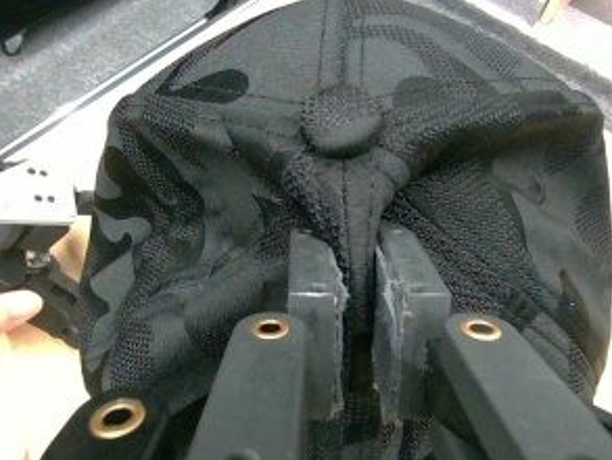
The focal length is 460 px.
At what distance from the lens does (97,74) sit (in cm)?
131.9

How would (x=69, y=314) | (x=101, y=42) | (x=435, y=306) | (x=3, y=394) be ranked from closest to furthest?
(x=435, y=306)
(x=69, y=314)
(x=3, y=394)
(x=101, y=42)

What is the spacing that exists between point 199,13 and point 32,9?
466mm

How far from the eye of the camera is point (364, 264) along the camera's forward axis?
0.092 meters

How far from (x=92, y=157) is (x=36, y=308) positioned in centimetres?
19.9

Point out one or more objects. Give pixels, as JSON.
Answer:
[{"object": "cap", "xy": [212, 187]}]

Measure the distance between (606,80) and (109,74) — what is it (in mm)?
1414

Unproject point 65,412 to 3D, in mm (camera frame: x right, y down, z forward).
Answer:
(-177, 134, 333)

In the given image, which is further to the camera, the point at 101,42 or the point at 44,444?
the point at 101,42

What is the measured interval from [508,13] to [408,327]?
62.81 inches

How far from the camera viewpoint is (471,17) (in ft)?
4.532

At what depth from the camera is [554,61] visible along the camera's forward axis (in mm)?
1296

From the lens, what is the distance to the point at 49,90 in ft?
4.239

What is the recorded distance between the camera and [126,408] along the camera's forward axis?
58 millimetres

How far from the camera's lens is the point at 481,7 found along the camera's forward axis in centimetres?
139.9

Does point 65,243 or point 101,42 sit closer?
point 65,243

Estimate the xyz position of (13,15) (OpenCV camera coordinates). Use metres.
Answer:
(-0.782, -0.573, 1.205)

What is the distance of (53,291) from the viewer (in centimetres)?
30.0
